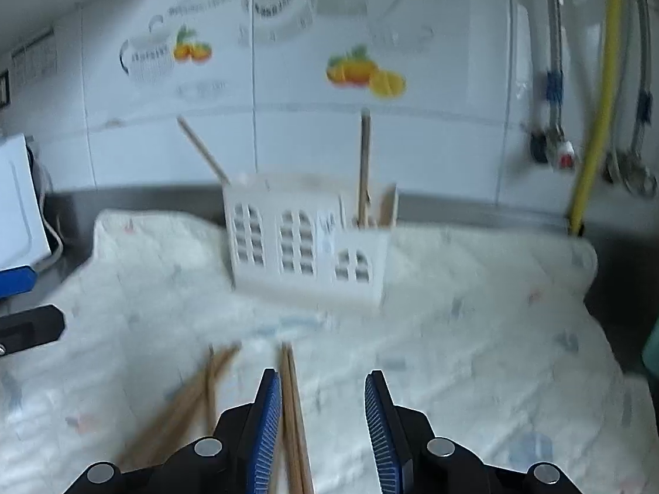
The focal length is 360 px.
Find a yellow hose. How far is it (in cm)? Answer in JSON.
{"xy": [575, 210], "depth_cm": 38.8}
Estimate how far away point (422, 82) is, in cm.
37.4
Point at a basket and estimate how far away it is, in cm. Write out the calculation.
Pixel: (298, 247)
Opposite edges: (297, 304), (312, 175)
Span in the image = √((312 − 297)² + (304 − 175)²) = 130 px
Physical span ≈ 15.3 cm
Distance from the camera = focal length × physical span ÷ span in the image = 360 × 15.3 ÷ 130 = 42.4 cm
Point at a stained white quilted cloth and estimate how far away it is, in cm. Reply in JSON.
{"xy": [484, 337], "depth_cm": 37.1}
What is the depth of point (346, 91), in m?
0.401
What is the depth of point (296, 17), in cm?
35.9
